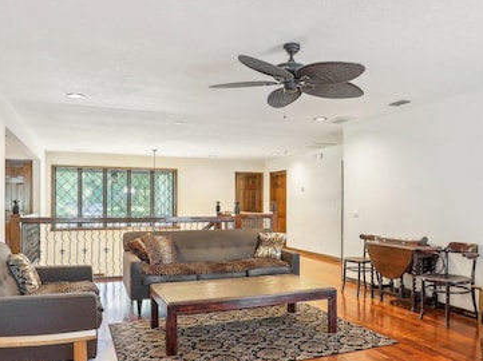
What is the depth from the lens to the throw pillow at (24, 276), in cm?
321.9
